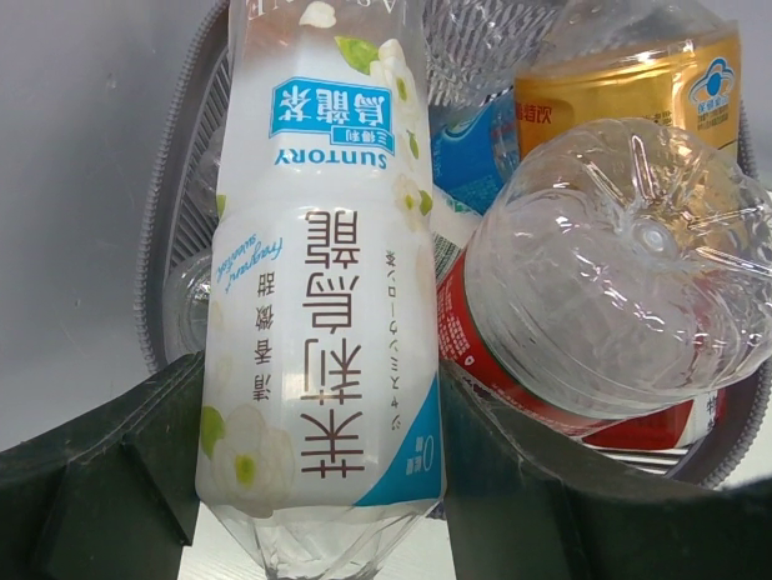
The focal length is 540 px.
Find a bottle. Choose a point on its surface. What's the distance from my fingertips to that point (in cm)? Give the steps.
Where the fingertips would meet: pixel (323, 366), depth ≈ 14.9 cm
Bottle: pixel (320, 456), depth ≈ 10.8 cm
Ahead = object depth − fingertip depth = 10.8 − 14.9 = -4.1 cm
Right of the fingertips ≈ 0.1 cm
Down from the fingertips ≈ 1.3 cm
Straight-line distance = √(ahead² + right² + down²) = √((-4.1)² + 0.1² + 1.3²) = 4.3 cm
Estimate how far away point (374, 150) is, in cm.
13.2
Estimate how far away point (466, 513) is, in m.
0.103
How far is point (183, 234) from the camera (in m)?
0.218
